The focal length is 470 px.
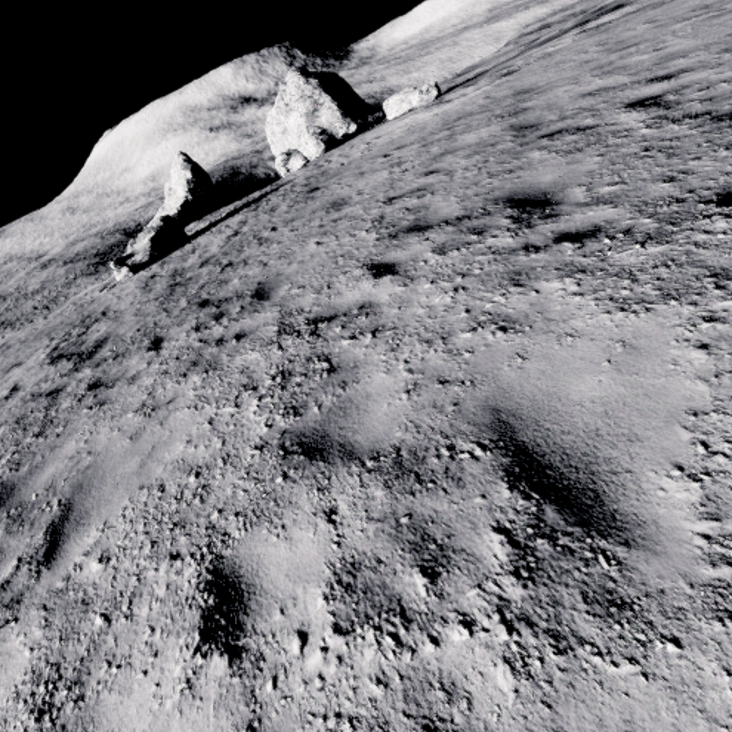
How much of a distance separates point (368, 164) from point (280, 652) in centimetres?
1311

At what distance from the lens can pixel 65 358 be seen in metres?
9.96

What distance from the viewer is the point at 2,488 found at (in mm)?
5612

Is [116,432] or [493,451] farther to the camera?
[116,432]

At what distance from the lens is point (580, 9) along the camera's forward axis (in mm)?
67387

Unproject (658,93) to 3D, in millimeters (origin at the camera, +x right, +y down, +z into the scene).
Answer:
(4316, -4022, 6595)

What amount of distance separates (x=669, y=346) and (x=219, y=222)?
60.8 ft

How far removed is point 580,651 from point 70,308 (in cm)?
2028

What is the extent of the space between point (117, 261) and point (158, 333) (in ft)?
35.6

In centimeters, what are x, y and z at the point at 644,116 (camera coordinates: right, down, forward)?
(381, -343, 615)

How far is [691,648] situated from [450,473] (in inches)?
52.1

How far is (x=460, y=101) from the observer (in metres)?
15.9

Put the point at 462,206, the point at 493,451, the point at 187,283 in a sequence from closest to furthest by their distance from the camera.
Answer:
the point at 493,451 < the point at 462,206 < the point at 187,283

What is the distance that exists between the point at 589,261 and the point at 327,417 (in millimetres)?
2562

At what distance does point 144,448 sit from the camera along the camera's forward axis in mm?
4811

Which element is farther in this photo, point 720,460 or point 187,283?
point 187,283

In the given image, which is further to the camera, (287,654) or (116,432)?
(116,432)

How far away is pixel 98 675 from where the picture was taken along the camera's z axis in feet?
9.31

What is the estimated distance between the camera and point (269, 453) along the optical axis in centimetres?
375

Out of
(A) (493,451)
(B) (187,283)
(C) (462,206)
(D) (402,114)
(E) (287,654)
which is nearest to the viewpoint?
(E) (287,654)

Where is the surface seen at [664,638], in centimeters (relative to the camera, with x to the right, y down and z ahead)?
(109, 99, 175)

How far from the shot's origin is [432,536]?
8.26 feet

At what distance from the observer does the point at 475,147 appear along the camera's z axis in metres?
8.98
